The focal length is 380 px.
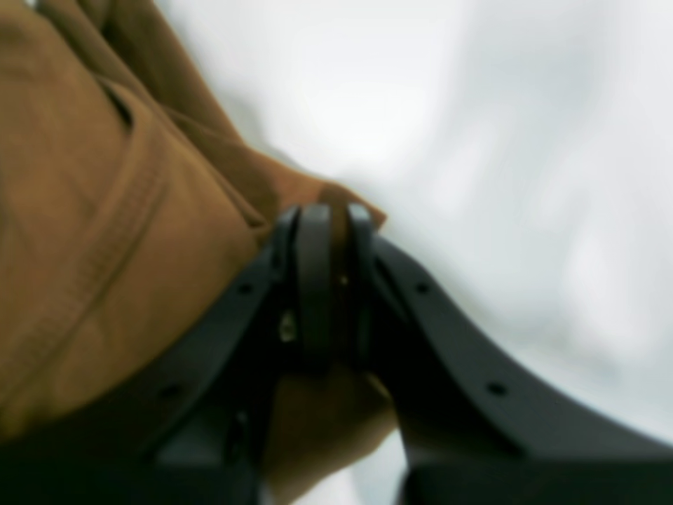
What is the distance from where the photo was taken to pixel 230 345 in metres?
0.067

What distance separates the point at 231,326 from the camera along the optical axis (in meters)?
0.072

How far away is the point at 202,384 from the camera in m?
0.059

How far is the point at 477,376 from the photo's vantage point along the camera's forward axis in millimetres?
60

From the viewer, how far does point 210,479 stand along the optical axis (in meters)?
0.038

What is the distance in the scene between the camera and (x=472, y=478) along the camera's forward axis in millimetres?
38

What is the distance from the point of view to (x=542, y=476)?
38mm

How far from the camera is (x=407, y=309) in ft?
0.253

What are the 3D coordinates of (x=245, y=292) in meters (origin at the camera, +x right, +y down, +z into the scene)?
(-0.020, 0.009, 0.085)

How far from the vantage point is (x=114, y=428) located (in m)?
0.051

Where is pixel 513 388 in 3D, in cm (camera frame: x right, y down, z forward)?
(2.7, 2.0, 5.8)

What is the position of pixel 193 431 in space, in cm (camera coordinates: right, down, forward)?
(-2.1, 2.6, 5.5)
